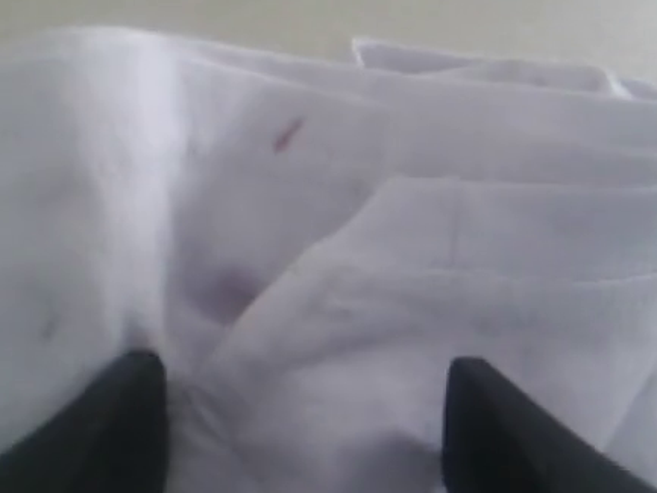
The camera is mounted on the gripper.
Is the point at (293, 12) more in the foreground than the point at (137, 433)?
No
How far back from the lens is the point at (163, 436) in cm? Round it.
Approx. 11 cm
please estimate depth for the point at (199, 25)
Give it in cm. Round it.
Approx. 16 cm
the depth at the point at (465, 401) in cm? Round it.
Approx. 11 cm
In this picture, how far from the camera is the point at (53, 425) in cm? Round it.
Approx. 9 cm
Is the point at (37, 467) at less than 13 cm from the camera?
Yes
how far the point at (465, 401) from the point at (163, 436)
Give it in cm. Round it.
Approx. 4 cm
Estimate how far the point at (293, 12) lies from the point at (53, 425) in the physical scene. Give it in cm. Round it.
Approx. 11 cm
